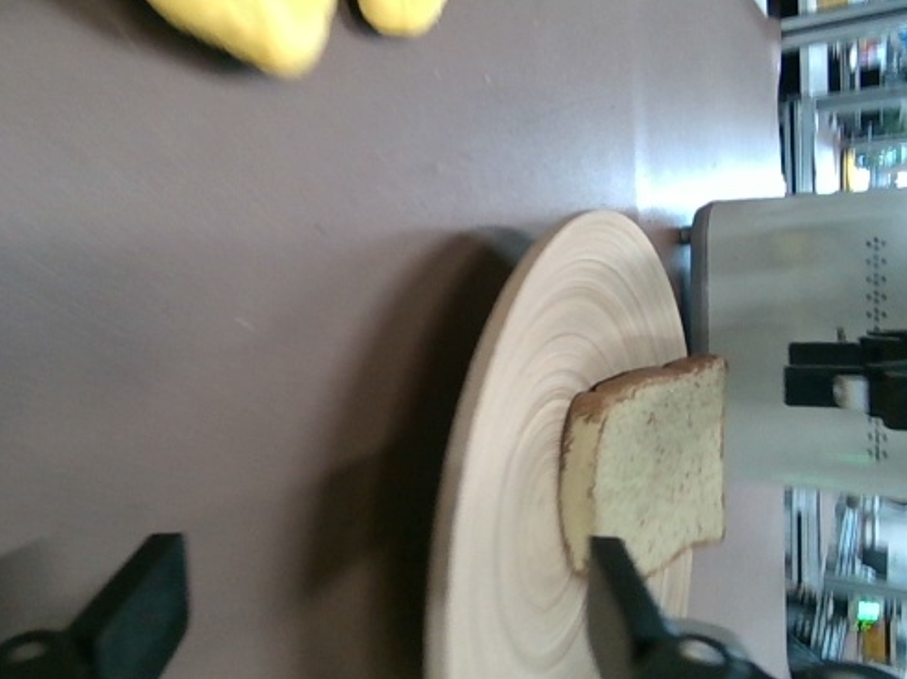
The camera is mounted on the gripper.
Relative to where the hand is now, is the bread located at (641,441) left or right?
right
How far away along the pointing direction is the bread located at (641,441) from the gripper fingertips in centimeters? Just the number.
17.7
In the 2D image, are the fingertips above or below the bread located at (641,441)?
below
